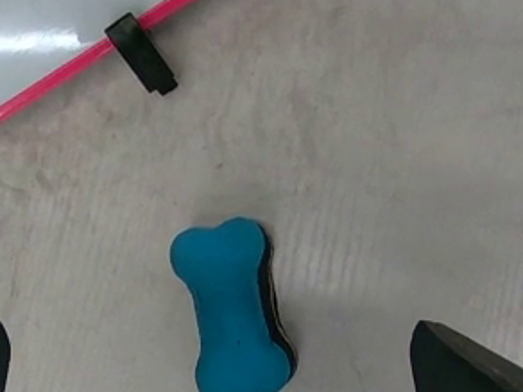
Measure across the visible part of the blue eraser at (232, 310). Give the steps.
Physical size ~ 3.4 cm
Edge pixels: (195, 318), (276, 302)
Size in pixels = sqrt((276 - 195)**2 + (318 - 302)**2) = 83 px
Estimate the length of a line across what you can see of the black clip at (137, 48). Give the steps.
Physical size ~ 3.5 cm
Edge pixels: (116, 20), (169, 90)
Size in pixels = sqrt((169 - 116)**2 + (90 - 20)**2) = 88 px
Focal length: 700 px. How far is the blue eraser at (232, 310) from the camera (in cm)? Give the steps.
Distance from the camera = focal length * physical size / size in pixels = 700 * 3.4 / 83 = 28.7 cm
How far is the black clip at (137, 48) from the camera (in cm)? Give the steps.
Distance from the camera = focal length * physical size / size in pixels = 700 * 3.5 / 88 = 27.8 cm
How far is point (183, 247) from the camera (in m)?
0.283
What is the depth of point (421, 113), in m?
0.282
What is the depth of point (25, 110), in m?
0.326
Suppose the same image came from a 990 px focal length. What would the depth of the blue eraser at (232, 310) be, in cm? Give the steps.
Distance from the camera = focal length * physical size / size in pixels = 990 * 3.4 / 83 = 40.6 cm
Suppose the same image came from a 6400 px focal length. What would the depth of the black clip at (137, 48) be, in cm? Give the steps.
Distance from the camera = focal length * physical size / size in pixels = 6400 * 3.5 / 88 = 254.5 cm
